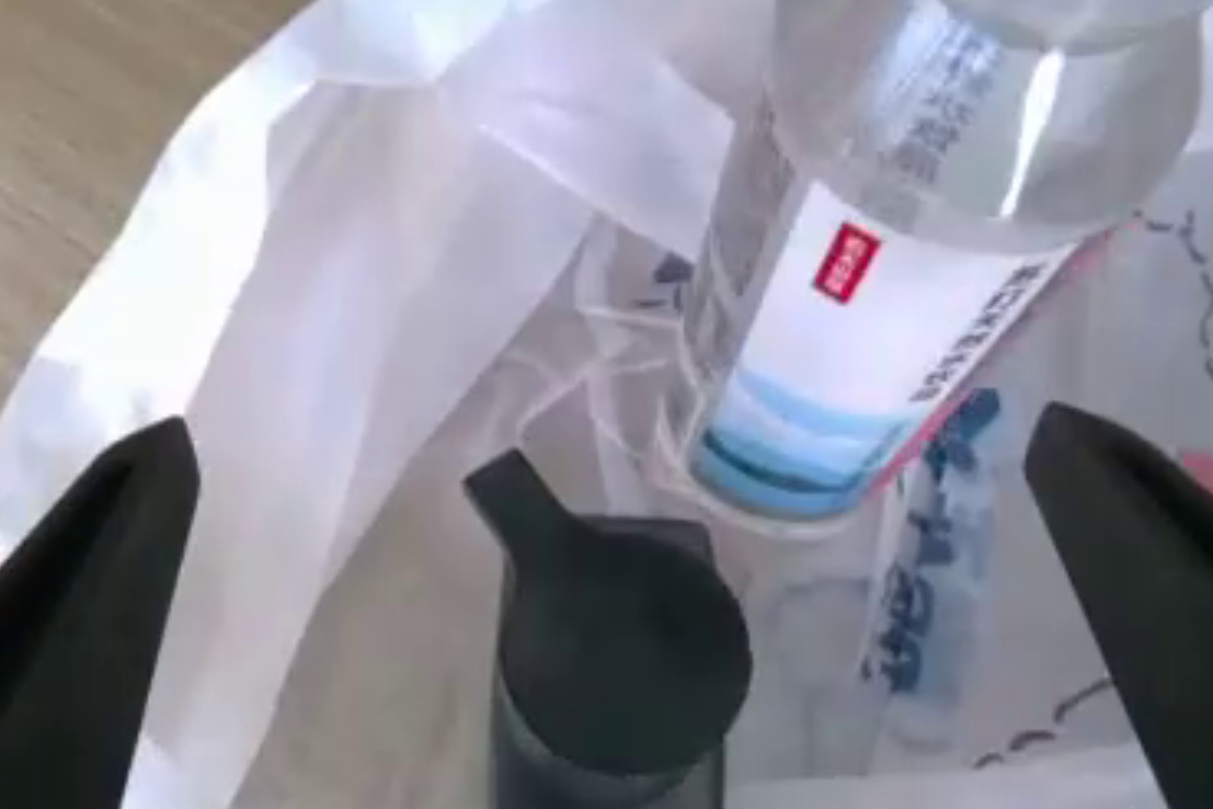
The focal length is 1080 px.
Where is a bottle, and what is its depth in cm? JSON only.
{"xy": [968, 126], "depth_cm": 13.5}
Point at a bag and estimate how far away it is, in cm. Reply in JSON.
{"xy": [376, 294], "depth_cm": 26.1}
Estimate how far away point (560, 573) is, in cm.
14.4
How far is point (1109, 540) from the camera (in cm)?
10.6
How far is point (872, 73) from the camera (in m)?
0.139
